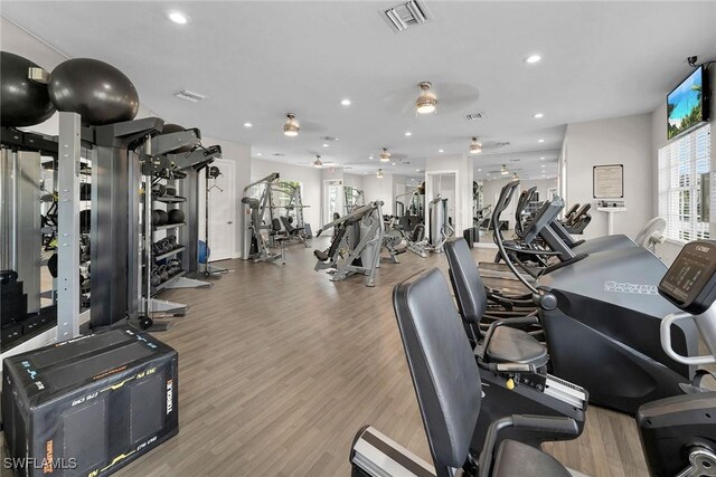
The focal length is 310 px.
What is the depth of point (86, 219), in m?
3.219
